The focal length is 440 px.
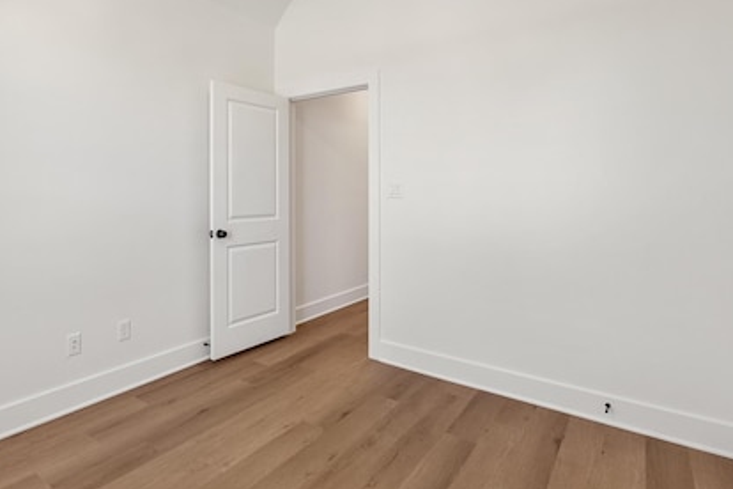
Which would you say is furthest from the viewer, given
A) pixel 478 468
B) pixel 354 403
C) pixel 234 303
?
pixel 234 303

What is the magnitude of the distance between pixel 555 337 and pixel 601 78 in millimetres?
1486

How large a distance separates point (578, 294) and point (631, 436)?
2.38ft

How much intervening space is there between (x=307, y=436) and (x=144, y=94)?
233cm

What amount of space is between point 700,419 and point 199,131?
334 centimetres

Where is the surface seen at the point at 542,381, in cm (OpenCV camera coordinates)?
(99, 78, 290)

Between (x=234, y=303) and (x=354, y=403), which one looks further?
(x=234, y=303)

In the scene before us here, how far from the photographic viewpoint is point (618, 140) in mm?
2553

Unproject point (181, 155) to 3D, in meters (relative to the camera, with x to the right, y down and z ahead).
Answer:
(-1.36, -0.65, 2.95)

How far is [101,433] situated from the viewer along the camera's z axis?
2271 millimetres

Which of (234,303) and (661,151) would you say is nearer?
(661,151)

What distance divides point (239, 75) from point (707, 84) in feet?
9.56

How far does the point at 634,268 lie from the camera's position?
261 cm

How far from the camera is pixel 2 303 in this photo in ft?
6.85

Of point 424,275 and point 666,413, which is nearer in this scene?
point 666,413

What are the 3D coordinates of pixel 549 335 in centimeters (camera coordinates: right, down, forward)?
(103, 51, 287)

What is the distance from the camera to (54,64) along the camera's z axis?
2152 millimetres

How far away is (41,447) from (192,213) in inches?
64.0

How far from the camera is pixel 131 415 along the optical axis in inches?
96.9

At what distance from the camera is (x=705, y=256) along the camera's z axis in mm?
2466

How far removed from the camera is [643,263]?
2.59m

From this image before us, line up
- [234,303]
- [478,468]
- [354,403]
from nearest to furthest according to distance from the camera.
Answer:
1. [478,468]
2. [354,403]
3. [234,303]

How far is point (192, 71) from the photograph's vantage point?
2952 millimetres
